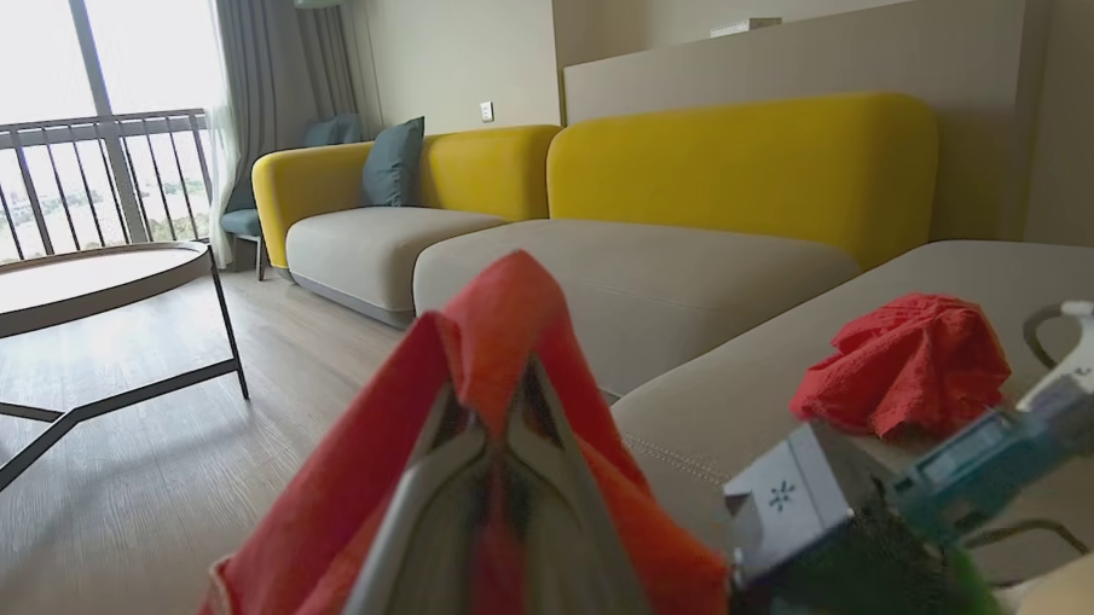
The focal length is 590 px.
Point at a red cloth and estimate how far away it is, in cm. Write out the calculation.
Location: (913, 373)
Edges: (865, 314), (922, 433)
Size in pixels = sqrt((922 - 865)**2 + (433 - 314)**2) = 132 px
Physical size ~ 11.4 cm
Distance from the camera = focal length * physical size / size in pixels = 590 * 11.4 / 132 = 51.0 cm
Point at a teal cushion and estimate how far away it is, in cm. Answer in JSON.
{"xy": [392, 168], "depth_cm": 264.0}
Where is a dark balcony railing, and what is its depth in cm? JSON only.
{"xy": [5, 192], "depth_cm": 291.6}
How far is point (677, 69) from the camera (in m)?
1.877
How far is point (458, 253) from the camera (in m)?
1.656
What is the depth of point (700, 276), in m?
1.124
